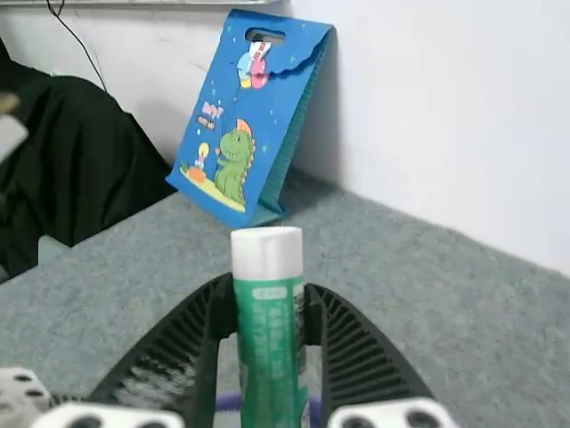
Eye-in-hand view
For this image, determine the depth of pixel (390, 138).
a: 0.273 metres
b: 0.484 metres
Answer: b: 0.484 metres
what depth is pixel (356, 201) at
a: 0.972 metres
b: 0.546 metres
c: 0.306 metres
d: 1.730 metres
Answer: b: 0.546 metres
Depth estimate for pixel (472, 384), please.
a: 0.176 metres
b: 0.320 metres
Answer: b: 0.320 metres
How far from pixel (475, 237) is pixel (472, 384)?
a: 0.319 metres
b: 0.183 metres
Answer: b: 0.183 metres
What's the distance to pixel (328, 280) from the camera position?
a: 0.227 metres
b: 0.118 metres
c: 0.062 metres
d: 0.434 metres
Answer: d: 0.434 metres
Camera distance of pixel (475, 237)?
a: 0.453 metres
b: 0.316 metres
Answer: a: 0.453 metres
